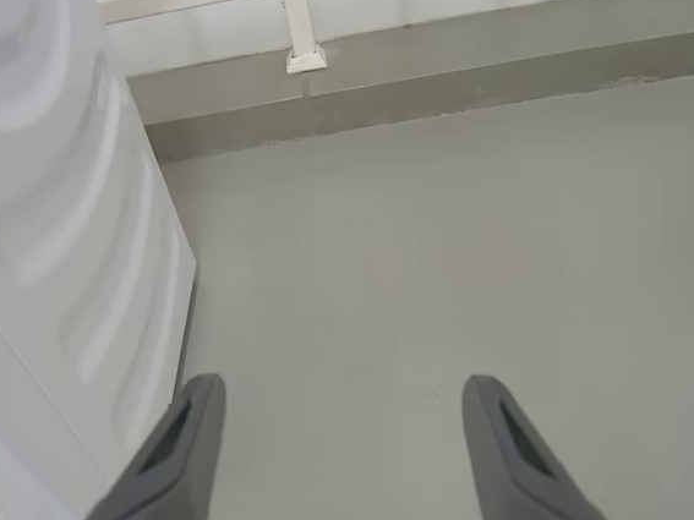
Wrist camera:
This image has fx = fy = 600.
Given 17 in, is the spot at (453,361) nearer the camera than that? nope
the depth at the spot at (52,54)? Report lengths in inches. 18.4 in
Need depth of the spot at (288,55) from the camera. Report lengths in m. 1.041 m
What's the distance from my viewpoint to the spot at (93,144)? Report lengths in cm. 52.0 cm
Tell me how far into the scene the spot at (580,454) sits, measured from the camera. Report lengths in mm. 504 mm
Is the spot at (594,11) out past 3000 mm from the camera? nope
